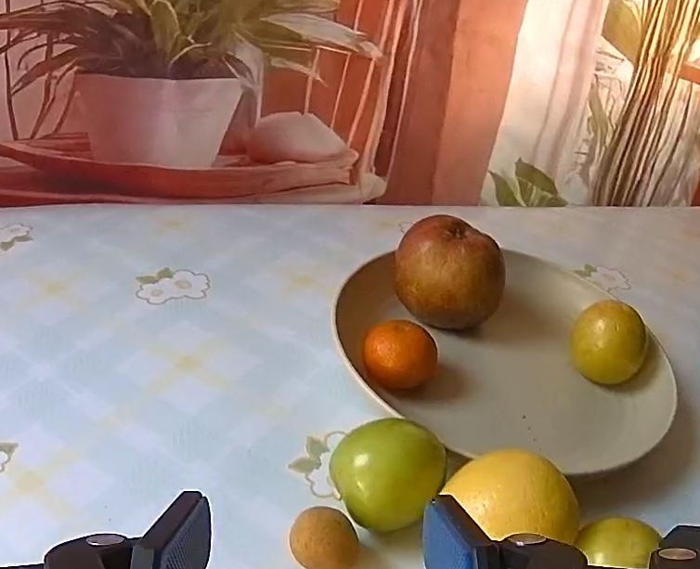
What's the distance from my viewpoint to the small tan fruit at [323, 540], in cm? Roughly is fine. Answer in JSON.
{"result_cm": 25}
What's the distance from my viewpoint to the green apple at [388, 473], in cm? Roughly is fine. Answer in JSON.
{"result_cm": 26}
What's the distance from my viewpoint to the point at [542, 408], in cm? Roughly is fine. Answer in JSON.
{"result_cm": 36}
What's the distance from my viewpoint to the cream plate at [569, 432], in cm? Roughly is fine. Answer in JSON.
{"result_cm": 34}
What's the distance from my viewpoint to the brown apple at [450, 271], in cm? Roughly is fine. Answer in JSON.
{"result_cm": 38}
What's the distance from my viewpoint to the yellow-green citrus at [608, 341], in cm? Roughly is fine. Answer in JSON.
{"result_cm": 36}
